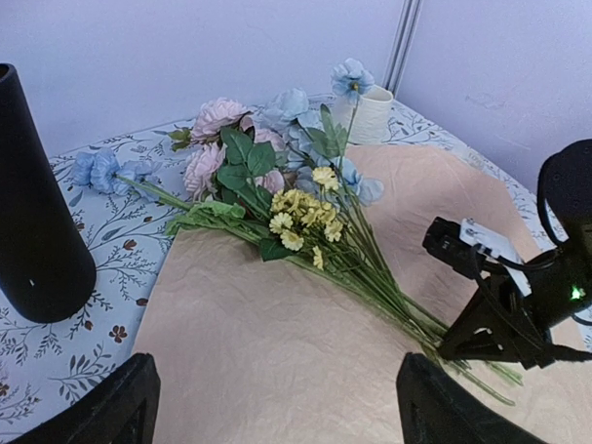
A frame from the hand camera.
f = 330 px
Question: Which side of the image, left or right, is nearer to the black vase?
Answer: Left

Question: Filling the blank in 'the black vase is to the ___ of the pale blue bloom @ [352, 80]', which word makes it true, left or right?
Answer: Left

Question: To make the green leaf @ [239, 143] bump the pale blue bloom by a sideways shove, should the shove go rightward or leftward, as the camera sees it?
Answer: Rightward

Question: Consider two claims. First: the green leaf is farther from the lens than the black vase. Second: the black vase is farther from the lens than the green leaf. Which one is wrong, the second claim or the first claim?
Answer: The second claim

